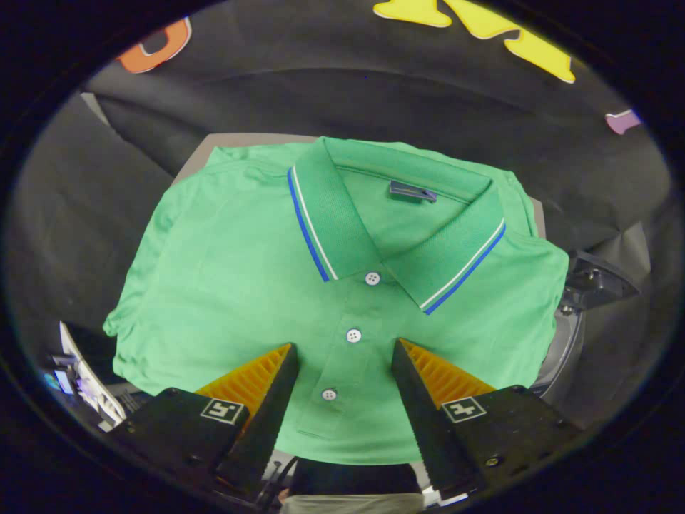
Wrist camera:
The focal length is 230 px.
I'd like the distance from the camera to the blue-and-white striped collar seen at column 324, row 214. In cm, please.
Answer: 14.3 cm
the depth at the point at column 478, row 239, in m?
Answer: 0.132 m
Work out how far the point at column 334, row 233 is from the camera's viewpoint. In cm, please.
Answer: 14.0 cm
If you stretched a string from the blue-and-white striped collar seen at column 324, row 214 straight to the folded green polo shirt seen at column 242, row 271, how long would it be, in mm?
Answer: 68 mm
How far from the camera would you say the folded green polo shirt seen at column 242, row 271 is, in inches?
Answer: 5.5 in
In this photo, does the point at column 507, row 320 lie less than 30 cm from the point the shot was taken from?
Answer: yes
